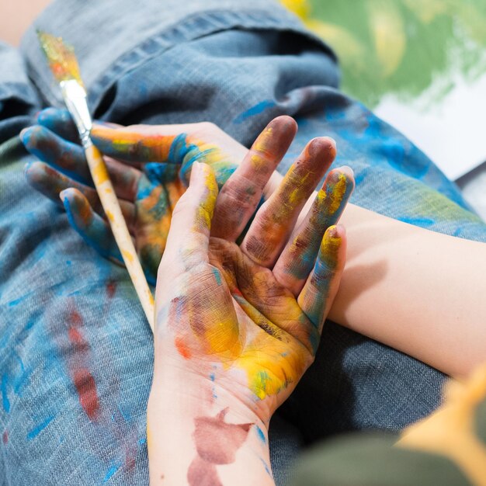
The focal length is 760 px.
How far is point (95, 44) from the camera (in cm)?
49.8
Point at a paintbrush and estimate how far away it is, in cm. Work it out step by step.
Position in the image: (95, 159)
Edges: (46, 33), (151, 327)
Size in the image = sqrt((151 - 46)^2 + (327 - 33)^2) = 312 px
Physical size ≈ 17.5 cm
Depth = focal length * physical size / size in the image = 760 * 17.5 / 312 = 42.6 cm
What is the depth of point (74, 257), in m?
0.421
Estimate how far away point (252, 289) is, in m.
0.368
